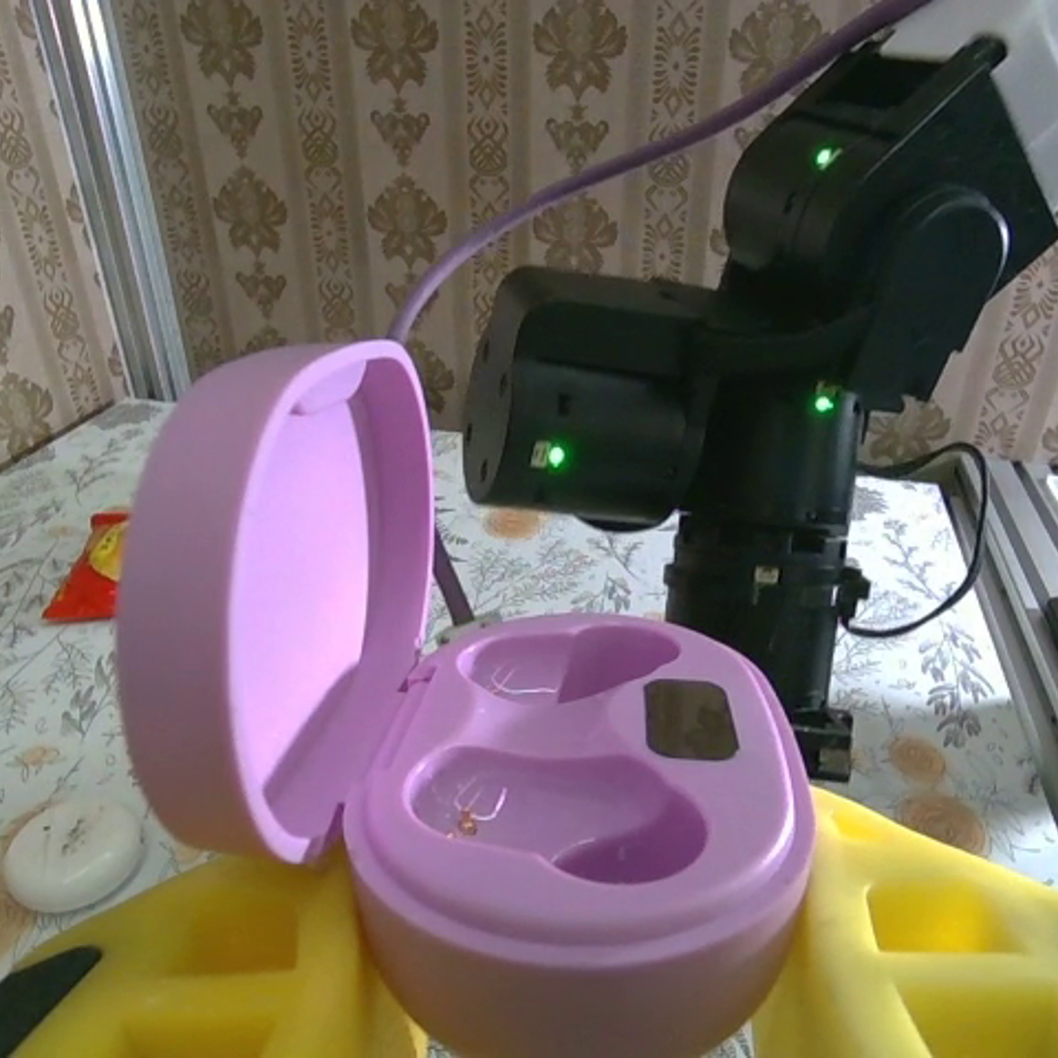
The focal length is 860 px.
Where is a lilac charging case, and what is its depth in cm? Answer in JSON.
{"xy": [567, 799], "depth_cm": 7.3}
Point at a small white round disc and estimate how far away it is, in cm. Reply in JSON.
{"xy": [82, 847], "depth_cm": 33.8}
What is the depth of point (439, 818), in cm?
7.0
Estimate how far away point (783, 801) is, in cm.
6.9
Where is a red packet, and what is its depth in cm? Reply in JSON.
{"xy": [87, 594], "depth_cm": 50.2}
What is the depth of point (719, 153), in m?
0.63
